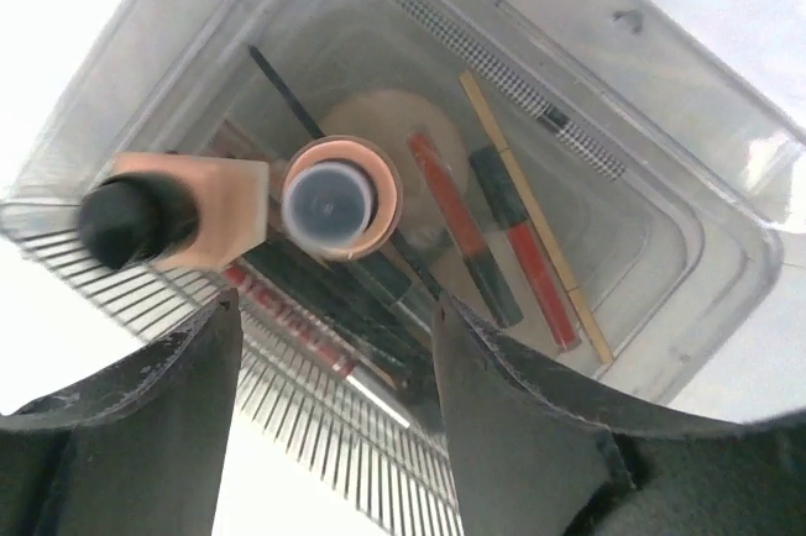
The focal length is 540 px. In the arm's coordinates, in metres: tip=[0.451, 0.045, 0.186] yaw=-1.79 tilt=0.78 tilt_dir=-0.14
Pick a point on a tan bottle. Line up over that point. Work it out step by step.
Tan bottle: pixel (173, 214)
Going straight down, the gripper lands at: (362, 233)
Error right in the picture ≈ -0.037 m
Error up in the picture ≈ 0.025 m
Picture right, in the arm's axes = (cos(yaw), sin(yaw)) = (cos(-1.79), sin(-1.79)) = (-0.217, -0.976)
Picture up, in the arm's axes = (-sin(yaw), cos(yaw)) = (0.976, -0.217)
Move = error right × picture right + error up × picture up = -0.037 × (-0.217, -0.976) + 0.025 × (0.976, -0.217) = (0.032, 0.031) m
New position = tip + move = (0.451, 0.045) + (0.032, 0.031) = (0.483, 0.076) m
Length of the move = √(0.032² + 0.031²) = 0.045 m
Lined up before the move (within 0.02 m)? 0.045 ≥ 0.02, so no
